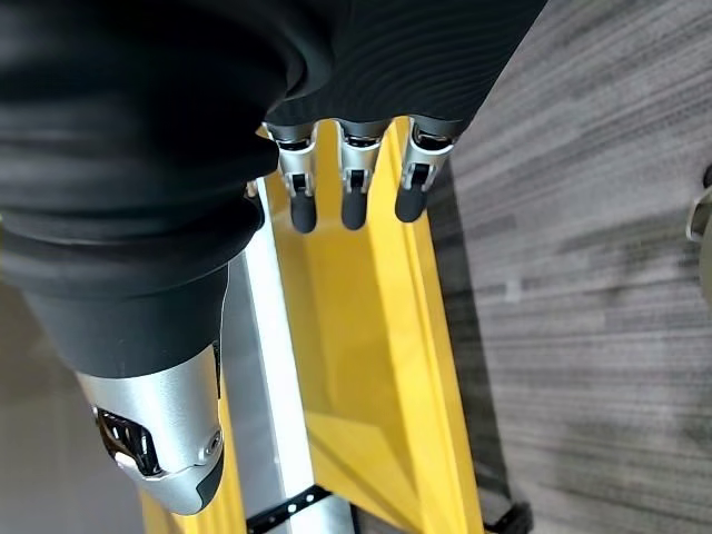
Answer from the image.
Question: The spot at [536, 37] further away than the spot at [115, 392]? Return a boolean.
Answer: true

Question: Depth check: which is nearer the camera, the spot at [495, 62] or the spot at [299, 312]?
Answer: the spot at [495, 62]

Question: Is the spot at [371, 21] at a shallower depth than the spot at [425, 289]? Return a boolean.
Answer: true

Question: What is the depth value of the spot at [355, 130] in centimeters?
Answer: 13.4 centimeters

